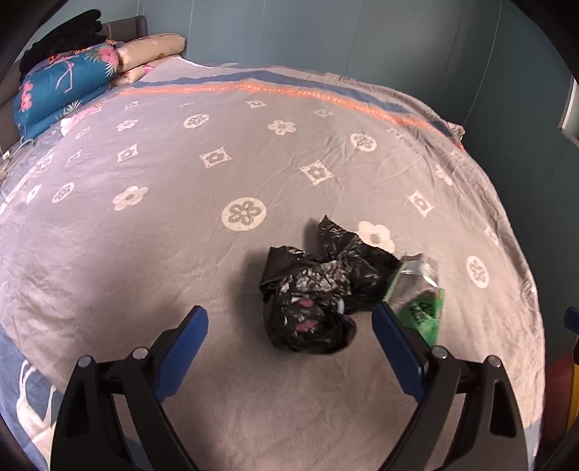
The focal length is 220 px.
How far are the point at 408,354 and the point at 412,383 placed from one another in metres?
0.013

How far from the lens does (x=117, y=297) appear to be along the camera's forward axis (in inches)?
5.48

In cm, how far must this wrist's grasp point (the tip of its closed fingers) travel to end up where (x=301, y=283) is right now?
1.4

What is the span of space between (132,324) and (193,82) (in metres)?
0.646

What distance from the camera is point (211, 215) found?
21.0cm

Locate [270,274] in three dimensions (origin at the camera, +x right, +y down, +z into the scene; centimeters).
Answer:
(-1.3, 1.9, 14.9)

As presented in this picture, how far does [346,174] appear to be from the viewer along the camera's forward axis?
10.69 inches

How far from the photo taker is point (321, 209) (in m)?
0.232

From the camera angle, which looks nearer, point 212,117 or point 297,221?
point 297,221

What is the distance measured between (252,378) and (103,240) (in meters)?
0.194

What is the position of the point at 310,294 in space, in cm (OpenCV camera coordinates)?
(1.2, 2.9, 12.8)

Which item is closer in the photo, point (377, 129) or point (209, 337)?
point (209, 337)

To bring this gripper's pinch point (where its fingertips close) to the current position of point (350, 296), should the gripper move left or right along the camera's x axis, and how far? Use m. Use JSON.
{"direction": "right", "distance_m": 0.041}

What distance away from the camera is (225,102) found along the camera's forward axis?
37.4 centimetres

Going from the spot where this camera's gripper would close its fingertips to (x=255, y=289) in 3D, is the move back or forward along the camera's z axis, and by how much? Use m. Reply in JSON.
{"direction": "forward", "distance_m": 0.037}

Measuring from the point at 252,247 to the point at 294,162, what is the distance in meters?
0.140

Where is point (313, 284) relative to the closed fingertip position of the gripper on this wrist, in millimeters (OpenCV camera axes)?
(15, -12, 2)

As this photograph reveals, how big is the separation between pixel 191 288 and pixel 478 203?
1.476 feet

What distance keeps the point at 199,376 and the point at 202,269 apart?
86 mm

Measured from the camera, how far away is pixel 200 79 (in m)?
0.477

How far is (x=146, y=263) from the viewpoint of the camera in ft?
0.538

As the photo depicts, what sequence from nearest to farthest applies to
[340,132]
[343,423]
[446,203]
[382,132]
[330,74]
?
1. [343,423]
2. [446,203]
3. [340,132]
4. [382,132]
5. [330,74]

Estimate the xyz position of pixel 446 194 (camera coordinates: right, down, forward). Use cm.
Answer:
(25.0, -8.3, 28.4)

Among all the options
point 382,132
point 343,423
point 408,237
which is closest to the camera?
point 343,423

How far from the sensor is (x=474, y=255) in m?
0.222

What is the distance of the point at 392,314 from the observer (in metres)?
0.097

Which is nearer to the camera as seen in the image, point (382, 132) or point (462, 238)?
point (462, 238)
